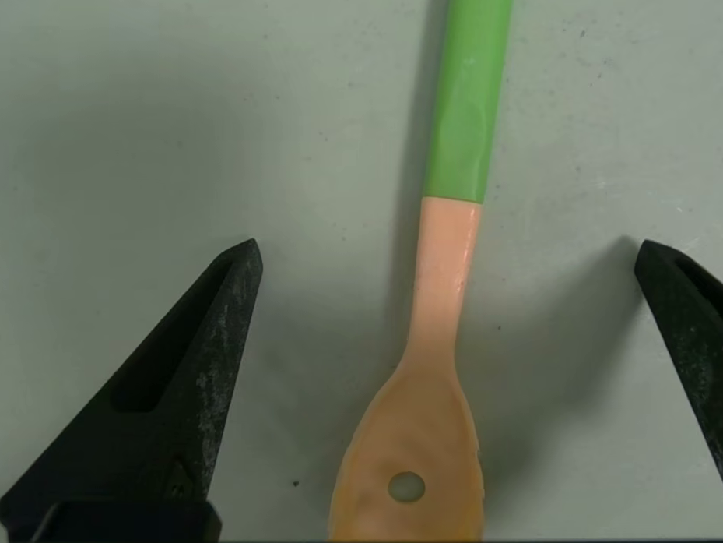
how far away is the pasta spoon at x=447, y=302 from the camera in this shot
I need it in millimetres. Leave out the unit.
113
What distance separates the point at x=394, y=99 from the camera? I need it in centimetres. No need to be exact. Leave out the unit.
12
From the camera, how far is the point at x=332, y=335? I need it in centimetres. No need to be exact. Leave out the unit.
13
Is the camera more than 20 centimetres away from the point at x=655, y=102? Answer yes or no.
no
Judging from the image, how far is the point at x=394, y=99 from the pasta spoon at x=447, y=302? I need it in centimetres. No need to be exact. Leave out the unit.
5
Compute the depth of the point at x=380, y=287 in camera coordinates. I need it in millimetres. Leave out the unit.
127
